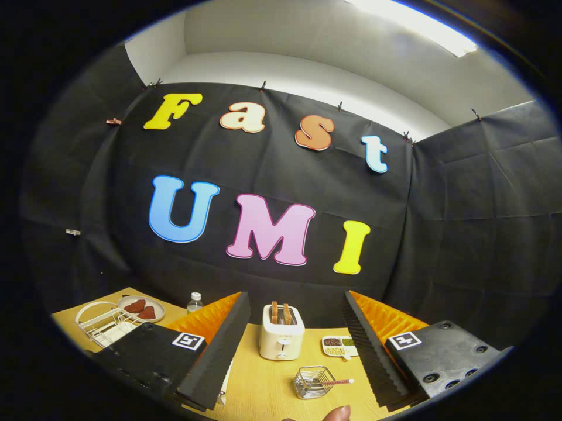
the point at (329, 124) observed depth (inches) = 35.1
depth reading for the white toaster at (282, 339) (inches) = 15.2
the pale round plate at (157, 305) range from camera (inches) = 21.1
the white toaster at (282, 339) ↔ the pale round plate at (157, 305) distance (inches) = 20.2
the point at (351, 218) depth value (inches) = 33.5
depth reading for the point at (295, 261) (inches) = 30.4
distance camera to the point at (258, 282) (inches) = 28.9
